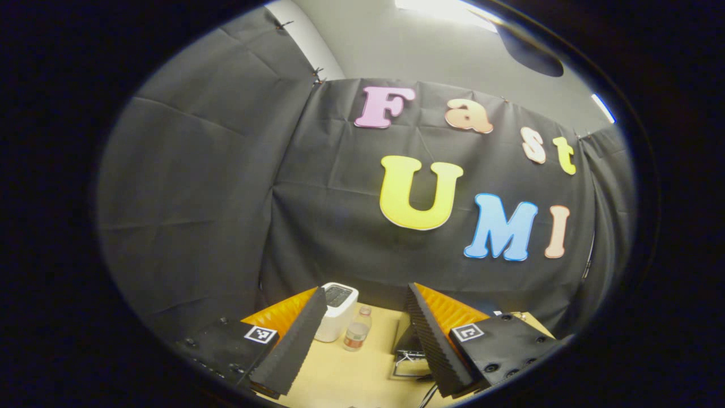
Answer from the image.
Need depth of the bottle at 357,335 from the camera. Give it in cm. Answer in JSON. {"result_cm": 39}
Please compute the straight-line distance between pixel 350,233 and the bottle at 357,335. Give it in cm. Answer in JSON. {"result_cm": 49}
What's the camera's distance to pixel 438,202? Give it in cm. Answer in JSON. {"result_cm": 72}
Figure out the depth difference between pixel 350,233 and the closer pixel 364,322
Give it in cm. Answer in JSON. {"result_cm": 38}
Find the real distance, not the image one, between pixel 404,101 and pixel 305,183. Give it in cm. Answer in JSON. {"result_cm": 74}
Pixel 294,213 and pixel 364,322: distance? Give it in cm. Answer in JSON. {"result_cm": 62}
